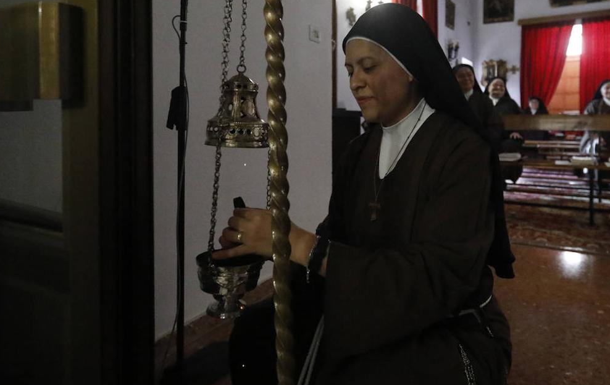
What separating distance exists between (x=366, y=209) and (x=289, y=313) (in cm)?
65

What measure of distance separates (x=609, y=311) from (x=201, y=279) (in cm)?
231

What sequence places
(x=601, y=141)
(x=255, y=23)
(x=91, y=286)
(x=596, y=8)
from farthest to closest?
(x=596, y=8)
(x=601, y=141)
(x=255, y=23)
(x=91, y=286)

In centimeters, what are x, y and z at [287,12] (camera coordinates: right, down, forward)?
(-10, -106, 287)

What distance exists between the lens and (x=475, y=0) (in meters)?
10.9

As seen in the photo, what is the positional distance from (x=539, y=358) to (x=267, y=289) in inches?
58.2

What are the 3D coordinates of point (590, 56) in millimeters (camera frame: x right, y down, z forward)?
(6161, -2930, 10448)

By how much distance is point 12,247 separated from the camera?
928 millimetres

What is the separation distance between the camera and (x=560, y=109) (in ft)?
36.8

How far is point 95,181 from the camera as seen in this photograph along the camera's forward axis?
714mm

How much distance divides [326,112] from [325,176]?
45 cm

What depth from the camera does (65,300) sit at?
82 centimetres

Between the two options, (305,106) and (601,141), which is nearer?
(305,106)

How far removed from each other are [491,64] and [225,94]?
1087cm

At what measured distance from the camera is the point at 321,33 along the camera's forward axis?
330 cm

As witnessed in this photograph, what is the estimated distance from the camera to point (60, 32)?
0.70 m

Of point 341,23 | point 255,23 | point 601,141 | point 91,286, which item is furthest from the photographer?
point 601,141

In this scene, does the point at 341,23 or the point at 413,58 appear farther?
the point at 341,23

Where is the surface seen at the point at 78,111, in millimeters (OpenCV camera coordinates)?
(-328, -117, 722)

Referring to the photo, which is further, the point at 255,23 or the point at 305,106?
the point at 305,106

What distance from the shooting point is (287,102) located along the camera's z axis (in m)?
2.88

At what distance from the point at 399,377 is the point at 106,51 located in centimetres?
76

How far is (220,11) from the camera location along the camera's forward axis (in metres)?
2.41
